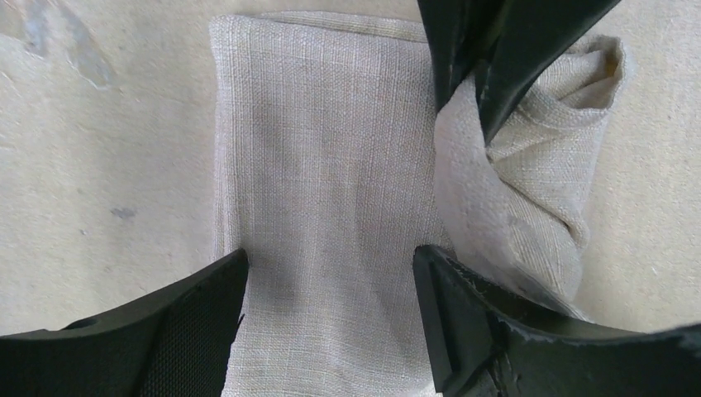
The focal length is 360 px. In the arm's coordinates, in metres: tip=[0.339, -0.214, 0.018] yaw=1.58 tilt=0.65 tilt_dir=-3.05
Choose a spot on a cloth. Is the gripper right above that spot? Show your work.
Cloth: pixel (325, 159)
Where the gripper would land: (337, 259)
Gap right in the image: about -0.006 m
Gap up in the image: about 0.042 m
Image right, in the arm's axes = (cos(yaw), sin(yaw)) = (cos(1.58), sin(1.58)) = (-0.009, 1.000)
Image up, in the arm's axes = (-sin(yaw), cos(yaw)) = (-1.000, -0.009)
Move = gap right * image right + gap up * image up = -0.006 * (-0.009, 1.000) + 0.042 * (-1.000, -0.009) = (-0.042, -0.006) m
Goal = tip + move = (0.339, -0.214) + (-0.042, -0.006) = (0.297, -0.220) m
Distance to move = sqrt((-0.042)^2 + (-0.006)^2) = 0.042 m
Lined up (within 0.02 m)? 0.042 >= 0.02, so no
